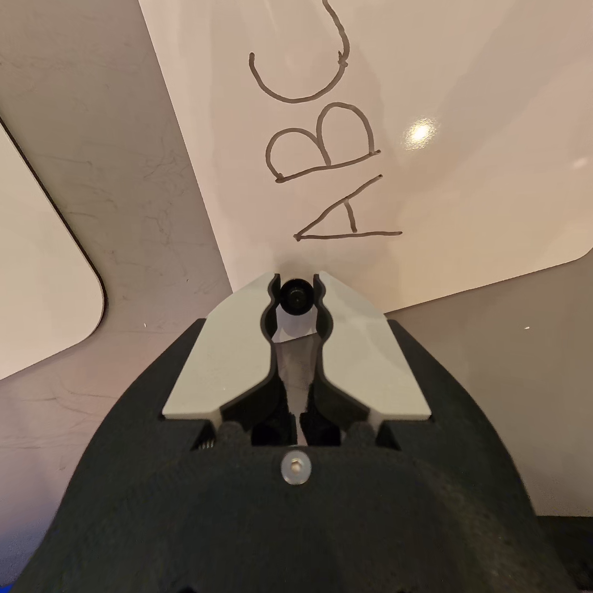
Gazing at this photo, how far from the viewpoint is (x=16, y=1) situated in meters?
0.12

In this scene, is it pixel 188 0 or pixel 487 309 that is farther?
pixel 487 309

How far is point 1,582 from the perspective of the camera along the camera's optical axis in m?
0.17

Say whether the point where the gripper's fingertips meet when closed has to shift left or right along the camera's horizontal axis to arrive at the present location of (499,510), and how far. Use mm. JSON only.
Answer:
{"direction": "right", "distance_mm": 37}

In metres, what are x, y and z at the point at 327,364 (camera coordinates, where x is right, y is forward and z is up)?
(0.009, 0.075, -0.021)

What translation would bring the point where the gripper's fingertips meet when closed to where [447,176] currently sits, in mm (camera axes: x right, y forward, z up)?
(86, 0, 59)

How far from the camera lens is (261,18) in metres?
0.12

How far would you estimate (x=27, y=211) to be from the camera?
131mm

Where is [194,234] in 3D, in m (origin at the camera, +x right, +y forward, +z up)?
(-0.058, 0.141, 0.035)

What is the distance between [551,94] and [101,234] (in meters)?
0.26

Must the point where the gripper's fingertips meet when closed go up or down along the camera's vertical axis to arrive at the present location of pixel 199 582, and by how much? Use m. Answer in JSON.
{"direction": "down", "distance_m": 0.053}

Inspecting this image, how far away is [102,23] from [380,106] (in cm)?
14.4

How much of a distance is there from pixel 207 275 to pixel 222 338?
72 millimetres

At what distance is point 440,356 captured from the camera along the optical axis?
163 mm

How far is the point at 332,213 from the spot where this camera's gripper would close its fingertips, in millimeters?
42

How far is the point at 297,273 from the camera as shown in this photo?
5.83 inches

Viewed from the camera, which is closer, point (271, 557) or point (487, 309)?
point (271, 557)

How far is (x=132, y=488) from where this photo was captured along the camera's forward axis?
4.9 cm

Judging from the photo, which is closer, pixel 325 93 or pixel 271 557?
pixel 271 557

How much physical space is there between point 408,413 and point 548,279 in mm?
168

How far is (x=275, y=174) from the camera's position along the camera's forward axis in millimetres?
138

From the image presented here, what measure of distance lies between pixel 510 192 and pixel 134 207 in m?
0.22

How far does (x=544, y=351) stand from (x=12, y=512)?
36.6cm

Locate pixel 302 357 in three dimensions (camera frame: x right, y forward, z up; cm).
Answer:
(0.4, 15.7, -3.8)

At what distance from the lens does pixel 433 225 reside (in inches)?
5.82
